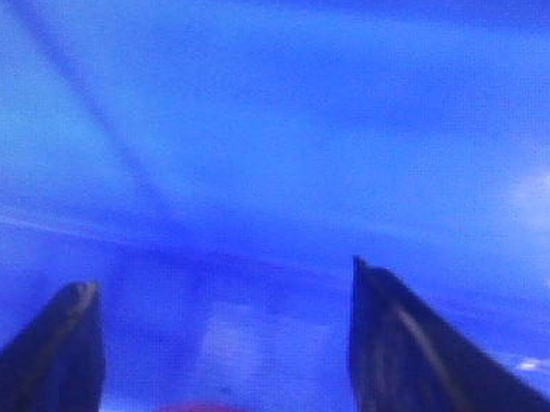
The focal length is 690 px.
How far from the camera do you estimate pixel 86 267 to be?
186 millimetres

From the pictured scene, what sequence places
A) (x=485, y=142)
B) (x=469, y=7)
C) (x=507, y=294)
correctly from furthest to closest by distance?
(x=507, y=294) > (x=485, y=142) > (x=469, y=7)

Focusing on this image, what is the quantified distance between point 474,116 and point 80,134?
7.3 centimetres

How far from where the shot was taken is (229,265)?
18.3 cm

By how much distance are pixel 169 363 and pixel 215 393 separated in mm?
14

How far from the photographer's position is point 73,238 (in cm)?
19.1

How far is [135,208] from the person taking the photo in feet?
0.536

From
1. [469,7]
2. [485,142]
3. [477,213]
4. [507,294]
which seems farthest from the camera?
[507,294]

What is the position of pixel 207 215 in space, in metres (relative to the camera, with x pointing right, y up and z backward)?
(-0.015, -0.002, -0.157)

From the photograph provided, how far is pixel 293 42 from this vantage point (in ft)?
0.290

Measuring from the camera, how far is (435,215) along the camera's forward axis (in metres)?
0.130

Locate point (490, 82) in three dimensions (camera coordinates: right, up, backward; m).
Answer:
(0.027, 0.016, -0.088)

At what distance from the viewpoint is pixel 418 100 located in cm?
9.5

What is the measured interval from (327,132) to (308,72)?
0.017m

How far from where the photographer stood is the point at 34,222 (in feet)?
0.631

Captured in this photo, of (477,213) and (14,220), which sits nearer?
(477,213)

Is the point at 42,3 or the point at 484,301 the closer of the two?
the point at 42,3

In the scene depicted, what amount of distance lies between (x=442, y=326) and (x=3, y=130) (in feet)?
0.302

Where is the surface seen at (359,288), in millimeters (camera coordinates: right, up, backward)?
(15, -15, -130)

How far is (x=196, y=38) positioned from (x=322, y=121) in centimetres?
2.5

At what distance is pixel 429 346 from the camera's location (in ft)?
0.316

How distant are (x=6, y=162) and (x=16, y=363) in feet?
0.250
